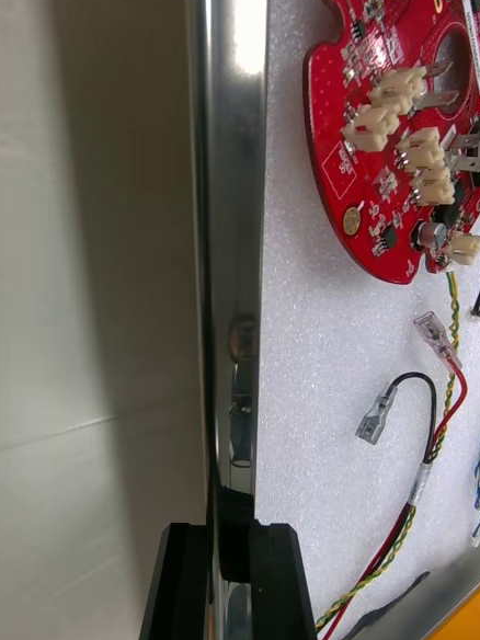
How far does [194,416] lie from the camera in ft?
0.443

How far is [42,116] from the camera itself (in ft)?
0.273

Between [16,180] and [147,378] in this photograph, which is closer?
[16,180]

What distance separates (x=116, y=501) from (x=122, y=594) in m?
0.044

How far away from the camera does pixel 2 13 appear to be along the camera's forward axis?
74 mm

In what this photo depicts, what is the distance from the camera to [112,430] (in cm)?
11.9

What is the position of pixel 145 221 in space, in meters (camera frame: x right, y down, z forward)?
(-0.023, -0.023, 0.103)

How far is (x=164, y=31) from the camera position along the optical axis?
0.090 metres

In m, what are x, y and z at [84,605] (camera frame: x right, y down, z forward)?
(-0.051, 0.094, 0.139)

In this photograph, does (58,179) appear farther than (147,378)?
No

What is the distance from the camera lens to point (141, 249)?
10.5 cm

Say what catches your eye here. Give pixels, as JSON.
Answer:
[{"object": "circuit board", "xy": [418, 141]}, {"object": "metal tray", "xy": [233, 196]}]

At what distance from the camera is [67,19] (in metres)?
0.080

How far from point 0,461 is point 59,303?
0.044m

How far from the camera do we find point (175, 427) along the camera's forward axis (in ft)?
0.434

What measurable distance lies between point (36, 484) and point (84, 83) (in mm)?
98

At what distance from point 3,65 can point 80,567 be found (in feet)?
0.443
